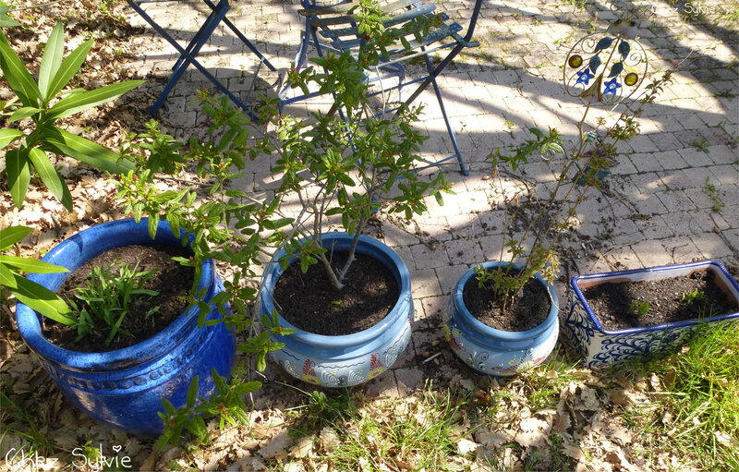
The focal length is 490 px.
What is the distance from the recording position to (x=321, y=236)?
8.45 ft

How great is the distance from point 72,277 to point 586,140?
2554mm

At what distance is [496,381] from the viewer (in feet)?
9.11

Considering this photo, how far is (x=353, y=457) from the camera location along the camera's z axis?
2.44 meters

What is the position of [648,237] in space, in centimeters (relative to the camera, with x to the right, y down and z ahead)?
(205, 1, 357)

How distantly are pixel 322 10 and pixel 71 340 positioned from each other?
2.31m

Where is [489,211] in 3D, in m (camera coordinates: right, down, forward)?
(0.91, -0.18, 3.71)

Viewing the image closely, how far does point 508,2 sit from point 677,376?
499cm

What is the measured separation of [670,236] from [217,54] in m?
4.56

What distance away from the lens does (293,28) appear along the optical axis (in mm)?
5520

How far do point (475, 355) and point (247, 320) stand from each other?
1.29 m

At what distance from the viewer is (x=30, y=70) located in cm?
425

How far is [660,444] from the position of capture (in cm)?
257

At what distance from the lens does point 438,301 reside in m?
3.18

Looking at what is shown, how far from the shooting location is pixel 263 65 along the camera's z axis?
496 cm

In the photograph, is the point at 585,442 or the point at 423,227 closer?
the point at 585,442

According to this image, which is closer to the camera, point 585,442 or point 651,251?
point 585,442

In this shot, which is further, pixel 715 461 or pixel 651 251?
pixel 651 251

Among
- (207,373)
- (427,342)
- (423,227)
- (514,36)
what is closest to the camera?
(207,373)

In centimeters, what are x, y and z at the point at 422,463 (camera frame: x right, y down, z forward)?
(27, 114, 244)

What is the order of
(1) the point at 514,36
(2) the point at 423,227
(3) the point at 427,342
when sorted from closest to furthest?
(3) the point at 427,342 → (2) the point at 423,227 → (1) the point at 514,36

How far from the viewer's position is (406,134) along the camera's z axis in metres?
2.14

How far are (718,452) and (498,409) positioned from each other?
3.69ft
